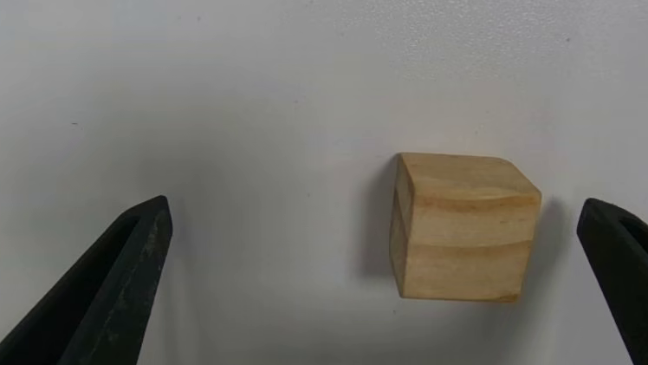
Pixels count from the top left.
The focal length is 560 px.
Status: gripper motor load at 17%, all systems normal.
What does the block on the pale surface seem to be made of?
wood
What distance is the cube @ [463, 228] from the camera at? Reply in plain English.
From where the picture was taken, the cube @ [463, 228] is about 10.9 cm away.
I'd like the distance from the camera to the point at [489, 205]. Reply in plain English.
The camera's distance to the point at [489, 205] comes out to 10.7 cm.
depth of the point at [434, 27]
Reply in plain English.
The z-distance from the camera to the point at [434, 27] is 11.9 cm.
By what amount is the point at [436, 318] deeper than the point at [200, 79]? Reply in plain English.
Compared with the point at [200, 79], the point at [436, 318] is farther from the lens by 2.1 cm.
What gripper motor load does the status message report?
The gripper motor load is 17%.
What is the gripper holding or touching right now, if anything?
nothing
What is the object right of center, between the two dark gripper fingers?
a wooden cube
